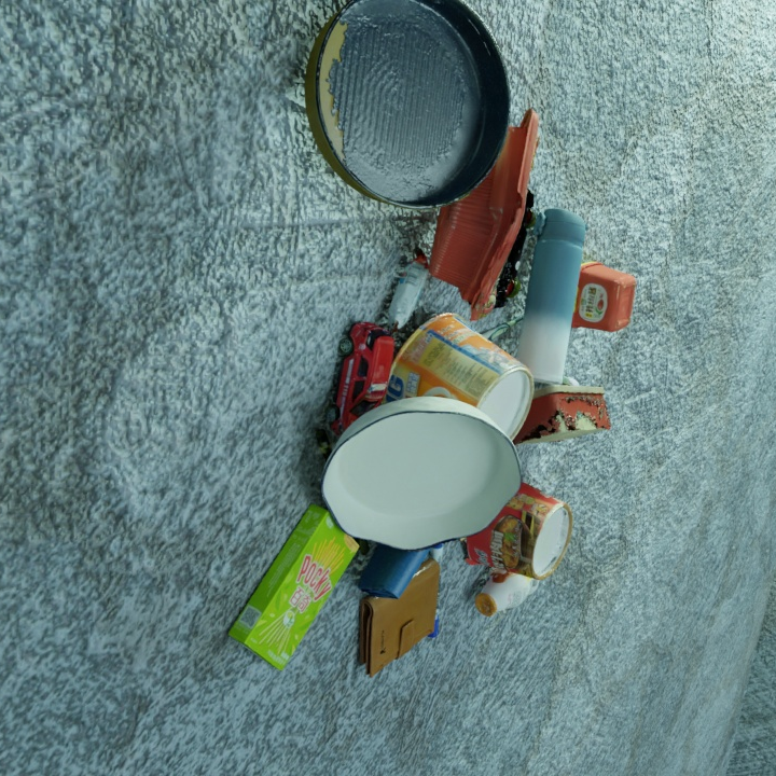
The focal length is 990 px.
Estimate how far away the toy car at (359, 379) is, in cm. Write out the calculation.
Edge pixels: (355, 323), (339, 435)
Actual size across the line of sight ≈ 11.6 cm
Size in pixels = sqrt((355 - 339)^2 + (435 - 323)^2) = 113 px
Distance from the camera = focal length * actual size / size in pixels = 990 * 11.6 / 113 = 101.6 cm
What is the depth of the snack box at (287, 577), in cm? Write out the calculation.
Edge pixels: (335, 524), (253, 652)
Actual size across the line of sight ≈ 15.8 cm
Size in pixels = sqrt((335 - 253)^2 + (652 - 524)^2) = 152 px
Distance from the camera = focal length * actual size / size in pixels = 990 * 15.8 / 152 = 102.9 cm
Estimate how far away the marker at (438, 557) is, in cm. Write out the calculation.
Edge pixels: (438, 545), (432, 638)
Actual size across the line of sight ≈ 12.1 cm
Size in pixels = sqrt((438 - 432)^2 + (638 - 545)^2) = 93 px
Distance from the camera = focal length * actual size / size in pixels = 990 * 12.1 / 93 = 128.8 cm
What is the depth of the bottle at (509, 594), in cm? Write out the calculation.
Edge pixels: (475, 606), (537, 580)
Actual size across the line of sight ≈ 9.5 cm
Size in pixels = sqrt((537 - 475)^2 + (606 - 580)^2) = 67 px
Distance from the camera = focal length * actual size / size in pixels = 990 * 9.5 / 67 = 140.4 cm
